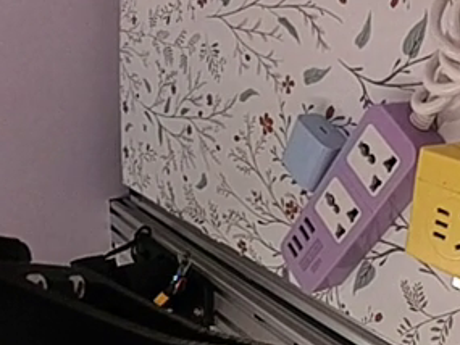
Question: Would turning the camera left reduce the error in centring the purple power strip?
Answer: no

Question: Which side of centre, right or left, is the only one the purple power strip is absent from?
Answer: left

